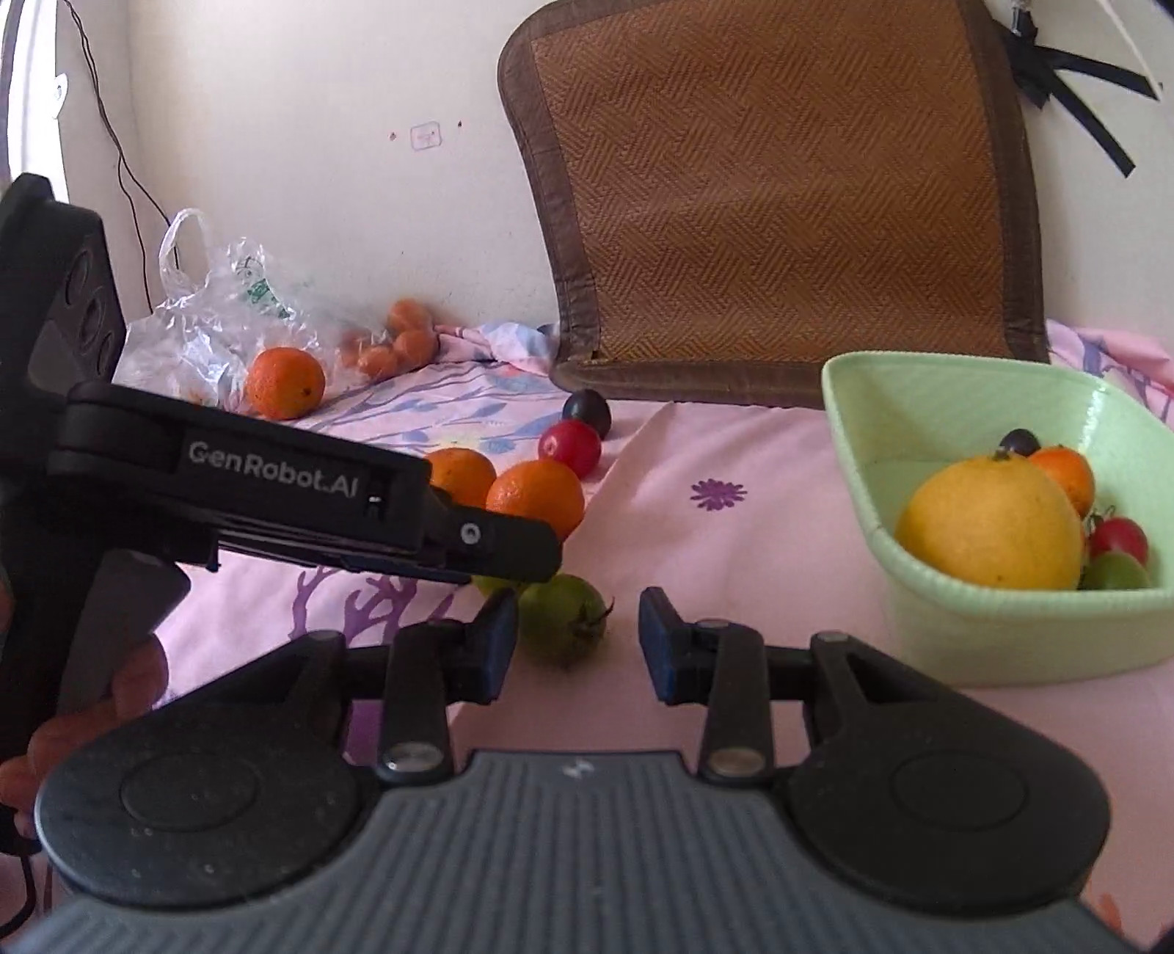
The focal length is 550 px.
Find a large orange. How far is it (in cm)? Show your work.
Location: (536, 488)
Opposite edges: (500, 476), (584, 511)
Apparent size = √((584 - 500)² + (511 - 476)²) = 91 px
Physical size ≈ 3.5 cm
Distance from the camera = focal length · physical size / apparent size = 550 · 3.5 / 91 = 21.2 cm
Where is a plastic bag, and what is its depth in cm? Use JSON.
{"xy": [202, 339], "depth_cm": 45.0}
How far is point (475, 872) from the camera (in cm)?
4.0
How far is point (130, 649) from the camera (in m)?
0.101
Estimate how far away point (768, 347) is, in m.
0.371
